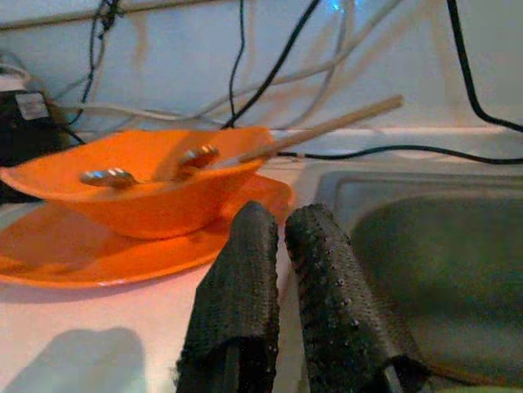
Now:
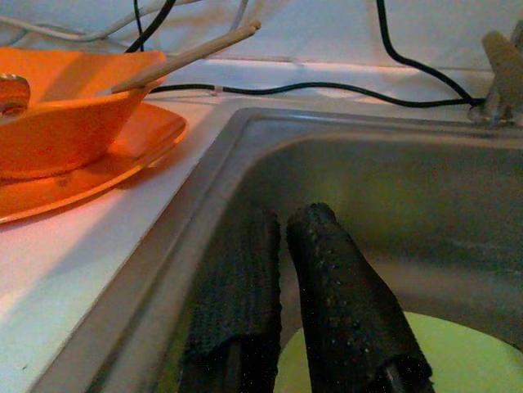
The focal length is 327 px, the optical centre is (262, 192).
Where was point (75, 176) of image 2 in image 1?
[197, 237]
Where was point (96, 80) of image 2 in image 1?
hidden
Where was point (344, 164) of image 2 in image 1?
[439, 224]
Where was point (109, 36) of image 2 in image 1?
[203, 115]
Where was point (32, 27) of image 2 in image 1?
[139, 112]
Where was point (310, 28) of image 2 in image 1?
[388, 97]
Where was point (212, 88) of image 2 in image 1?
[295, 154]
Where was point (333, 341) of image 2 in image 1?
on the gripper
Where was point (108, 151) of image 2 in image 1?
[221, 213]
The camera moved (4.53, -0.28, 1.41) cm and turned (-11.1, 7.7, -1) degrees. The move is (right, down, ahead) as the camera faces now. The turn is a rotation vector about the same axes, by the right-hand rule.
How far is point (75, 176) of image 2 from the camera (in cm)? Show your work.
Match in image 1: (197, 237)
Lens distortion: small
Corrected for the turn = (197, 237) rotated by (11.1, -7.7, 1) degrees = (150, 172)
Disparity in x = 150 - 75 = 75 px
Pixels from centre = 150 - 262 = -112 px
Depth = (focal length · move right - pixels from centre · move ahead) / disparity = (327 · 4.53 - (-112) · 1.41) / 75 = (1481.31 - (-157.92)) / 75 = 1639.23 / 75 = 21.9 cm
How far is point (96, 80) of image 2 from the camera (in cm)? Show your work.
Match in image 1: hidden, so can't triangulate
Depth ≈ 28.3 cm
